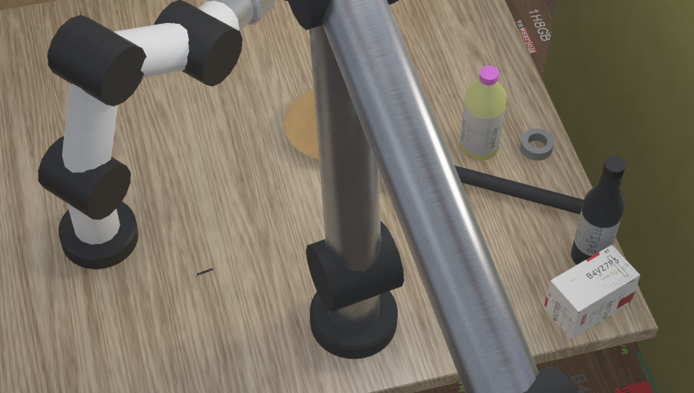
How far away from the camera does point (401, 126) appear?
1367 mm

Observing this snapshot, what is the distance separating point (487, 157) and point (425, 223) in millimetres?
837

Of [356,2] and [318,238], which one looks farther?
[318,238]

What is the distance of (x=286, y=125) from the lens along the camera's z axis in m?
2.177

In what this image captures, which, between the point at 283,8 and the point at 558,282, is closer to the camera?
the point at 558,282

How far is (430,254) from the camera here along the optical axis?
1.332 meters

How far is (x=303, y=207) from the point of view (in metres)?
2.098

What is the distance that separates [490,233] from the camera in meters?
2.069

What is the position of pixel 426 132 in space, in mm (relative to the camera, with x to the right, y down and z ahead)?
(84, -68, 1370)

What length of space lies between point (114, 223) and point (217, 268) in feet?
0.564

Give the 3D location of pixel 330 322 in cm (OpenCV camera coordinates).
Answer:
(-2.5, 18.6, 192.8)

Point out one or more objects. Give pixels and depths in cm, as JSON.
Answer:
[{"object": "box", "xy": [591, 291], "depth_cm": 191.4}, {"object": "bottle", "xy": [600, 213], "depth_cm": 191.4}]

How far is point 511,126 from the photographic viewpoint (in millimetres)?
2203

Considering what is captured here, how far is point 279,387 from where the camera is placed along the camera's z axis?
1902 millimetres

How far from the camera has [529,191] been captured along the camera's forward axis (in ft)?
6.857

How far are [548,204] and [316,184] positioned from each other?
37.7 cm

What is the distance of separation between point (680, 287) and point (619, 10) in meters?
0.529

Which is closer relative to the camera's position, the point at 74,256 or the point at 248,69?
the point at 74,256
